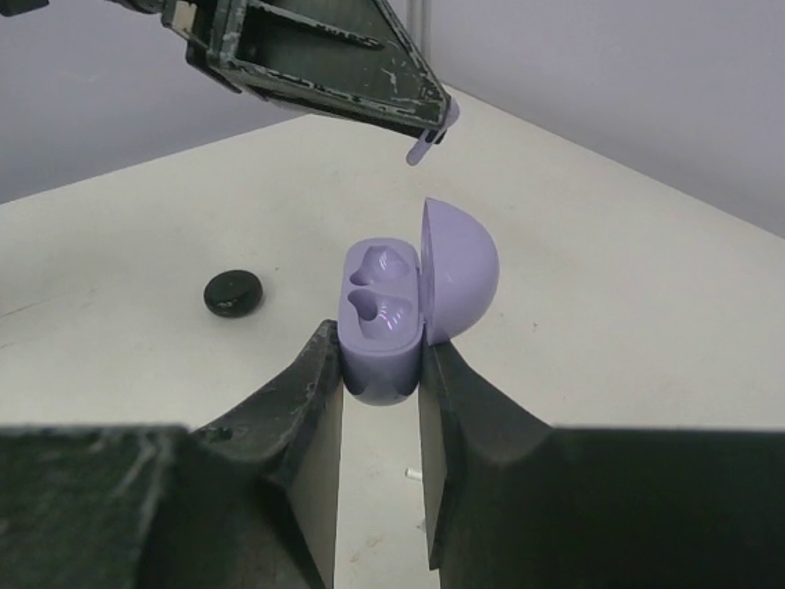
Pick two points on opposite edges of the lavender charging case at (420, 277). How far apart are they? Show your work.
Actual span ≈ 4.6 cm
Edge pixels: (343, 361), (474, 220)
Span in the image = √((474 - 343)² + (361 - 220)²) = 192 px
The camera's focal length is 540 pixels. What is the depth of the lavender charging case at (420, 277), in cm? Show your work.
Depth = focal length × actual span / span in the image = 540 × 4.6 / 192 = 12.9 cm
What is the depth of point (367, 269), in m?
0.147
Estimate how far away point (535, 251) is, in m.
0.520
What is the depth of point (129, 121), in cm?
71.4
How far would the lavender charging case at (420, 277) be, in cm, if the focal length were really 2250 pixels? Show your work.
Depth = focal length × actual span / span in the image = 2250 × 4.6 / 192 = 53.9 cm
